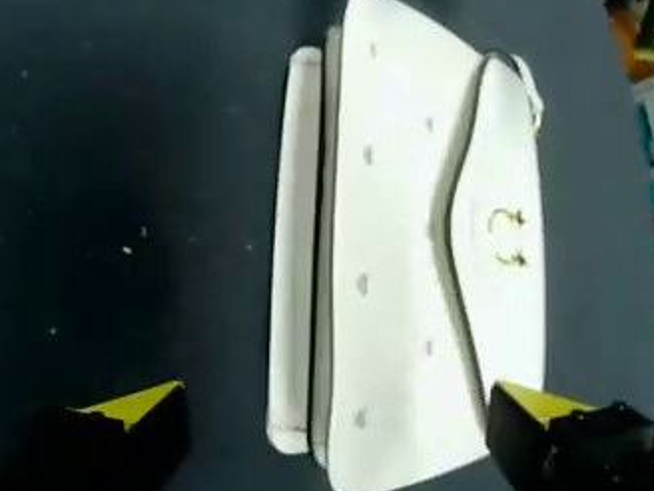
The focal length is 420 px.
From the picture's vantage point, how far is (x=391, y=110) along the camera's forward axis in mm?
156

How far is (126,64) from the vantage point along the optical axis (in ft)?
0.535

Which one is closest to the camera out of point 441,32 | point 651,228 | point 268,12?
point 441,32

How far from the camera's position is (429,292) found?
154 mm

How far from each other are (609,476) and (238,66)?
0.678ft

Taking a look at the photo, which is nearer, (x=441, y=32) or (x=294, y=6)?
(x=441, y=32)

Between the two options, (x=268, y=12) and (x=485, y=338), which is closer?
(x=485, y=338)

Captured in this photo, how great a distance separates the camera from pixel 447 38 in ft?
0.586

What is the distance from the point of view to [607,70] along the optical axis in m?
0.401

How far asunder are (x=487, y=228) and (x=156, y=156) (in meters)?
0.144

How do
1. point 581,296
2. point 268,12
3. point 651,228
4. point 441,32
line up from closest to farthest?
point 441,32 → point 268,12 → point 581,296 → point 651,228

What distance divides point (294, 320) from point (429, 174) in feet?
0.278

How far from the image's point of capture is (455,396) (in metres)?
0.154

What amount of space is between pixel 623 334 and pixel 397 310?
1.066 ft

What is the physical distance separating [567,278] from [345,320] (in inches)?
9.16

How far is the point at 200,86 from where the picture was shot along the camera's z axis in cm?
17.9

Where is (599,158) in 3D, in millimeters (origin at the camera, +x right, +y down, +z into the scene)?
(264, -82, 343)

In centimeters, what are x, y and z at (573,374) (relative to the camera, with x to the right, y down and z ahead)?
(19.1, 10.3, 28.0)

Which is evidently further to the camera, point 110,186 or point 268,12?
point 268,12

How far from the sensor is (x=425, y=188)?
0.159 metres

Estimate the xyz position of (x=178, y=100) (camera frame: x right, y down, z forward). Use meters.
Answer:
(-0.067, -0.064, 0.173)

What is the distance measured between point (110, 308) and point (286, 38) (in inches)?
6.14

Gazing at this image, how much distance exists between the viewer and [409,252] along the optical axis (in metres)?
0.151
